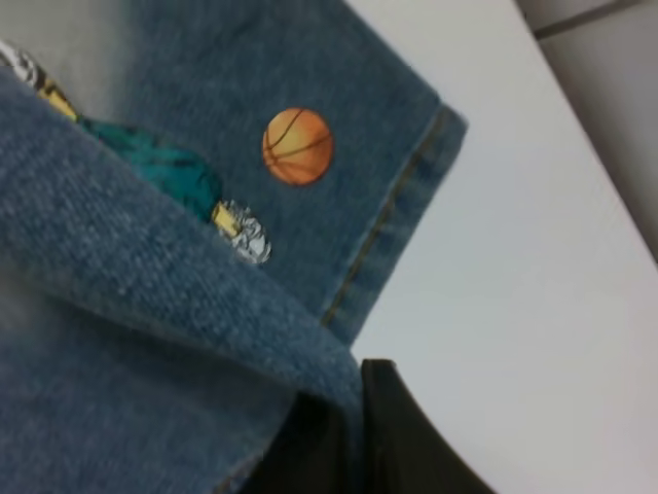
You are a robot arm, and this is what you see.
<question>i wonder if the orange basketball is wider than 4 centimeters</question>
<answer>No.</answer>
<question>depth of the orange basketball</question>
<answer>24.2 centimeters.</answer>
